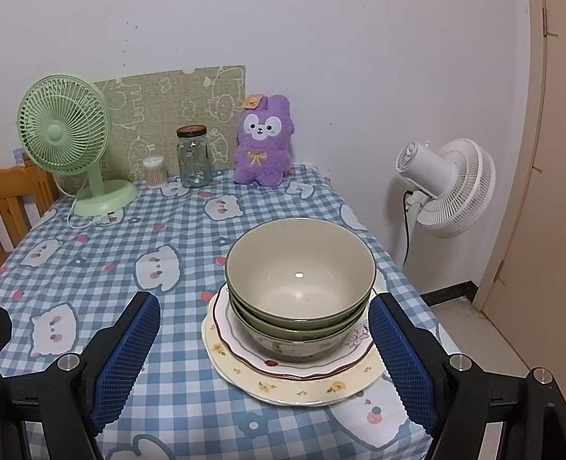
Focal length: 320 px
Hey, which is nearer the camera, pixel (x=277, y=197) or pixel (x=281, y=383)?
Pixel (x=281, y=383).
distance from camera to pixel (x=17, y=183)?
66.1 cm.
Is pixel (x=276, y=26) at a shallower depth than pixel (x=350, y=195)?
Yes.
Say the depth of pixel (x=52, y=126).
46.6 cm.
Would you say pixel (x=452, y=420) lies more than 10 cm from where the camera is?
No.
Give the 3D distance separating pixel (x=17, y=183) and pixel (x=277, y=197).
73.5 cm.
